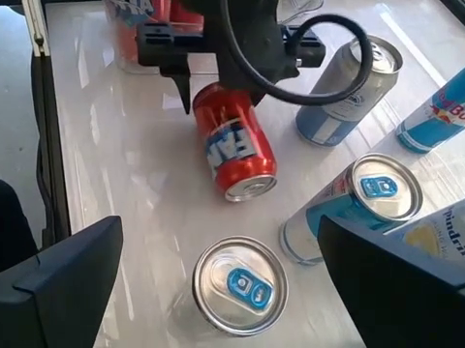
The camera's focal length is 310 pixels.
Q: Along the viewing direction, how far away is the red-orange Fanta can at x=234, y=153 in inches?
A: 11.2 in
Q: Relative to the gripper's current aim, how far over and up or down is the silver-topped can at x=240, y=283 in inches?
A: Right 0.6 in / down 2.3 in
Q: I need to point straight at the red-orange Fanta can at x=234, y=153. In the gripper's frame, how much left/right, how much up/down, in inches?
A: Right 1.0 in / down 1.0 in
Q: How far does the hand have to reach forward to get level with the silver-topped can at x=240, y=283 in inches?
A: 1.6 in
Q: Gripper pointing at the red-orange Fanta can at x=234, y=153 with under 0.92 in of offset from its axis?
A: Nope
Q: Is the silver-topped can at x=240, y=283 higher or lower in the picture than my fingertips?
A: Lower
